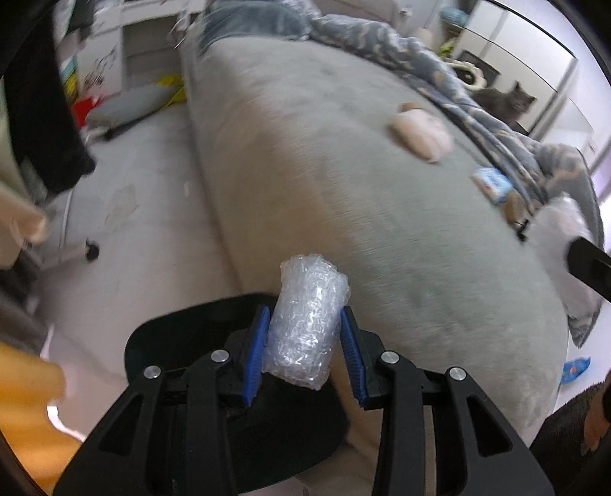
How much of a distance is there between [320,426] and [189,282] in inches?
17.50

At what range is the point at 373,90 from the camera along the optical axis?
13.82 inches

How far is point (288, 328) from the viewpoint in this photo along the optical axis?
10.2 cm

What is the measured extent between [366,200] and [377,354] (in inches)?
5.18

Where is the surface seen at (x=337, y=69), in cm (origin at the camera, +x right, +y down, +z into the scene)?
(7.2, -39.2, 38.6)

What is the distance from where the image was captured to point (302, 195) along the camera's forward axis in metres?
0.211

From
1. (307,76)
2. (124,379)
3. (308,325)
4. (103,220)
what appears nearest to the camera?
(308,325)

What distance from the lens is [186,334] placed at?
225mm

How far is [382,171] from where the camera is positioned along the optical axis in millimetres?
197

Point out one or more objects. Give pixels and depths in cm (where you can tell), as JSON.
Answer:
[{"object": "dark round bin", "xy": [183, 336], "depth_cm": 22.3}, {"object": "grey cat", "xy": [503, 102]}, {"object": "bed", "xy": [325, 160], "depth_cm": 20.5}]

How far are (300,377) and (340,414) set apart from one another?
0.602 ft

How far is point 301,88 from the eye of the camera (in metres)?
0.276

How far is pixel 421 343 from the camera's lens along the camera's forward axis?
13.8 centimetres

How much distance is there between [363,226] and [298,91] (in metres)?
0.230

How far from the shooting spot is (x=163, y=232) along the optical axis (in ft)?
1.847

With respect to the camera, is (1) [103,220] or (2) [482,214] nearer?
(2) [482,214]

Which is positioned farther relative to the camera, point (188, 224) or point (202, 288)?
point (188, 224)

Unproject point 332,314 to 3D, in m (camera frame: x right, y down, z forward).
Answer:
(0.014, 0.030, 0.112)
